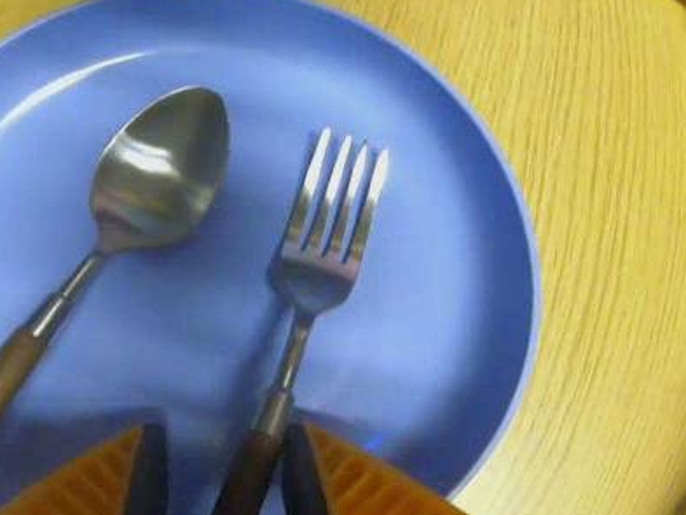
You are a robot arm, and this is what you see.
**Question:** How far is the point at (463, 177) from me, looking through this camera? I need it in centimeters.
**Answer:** Around 17.7 cm.

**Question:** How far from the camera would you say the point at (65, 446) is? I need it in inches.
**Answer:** I'd estimate 5.7 in.

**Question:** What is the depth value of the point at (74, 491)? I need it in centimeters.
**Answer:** 10.3 cm, roughly.

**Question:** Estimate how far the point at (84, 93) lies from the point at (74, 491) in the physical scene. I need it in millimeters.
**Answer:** Straight line: 140 mm.

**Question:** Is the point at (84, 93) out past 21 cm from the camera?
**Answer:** No.

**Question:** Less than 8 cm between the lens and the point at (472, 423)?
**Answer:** No.

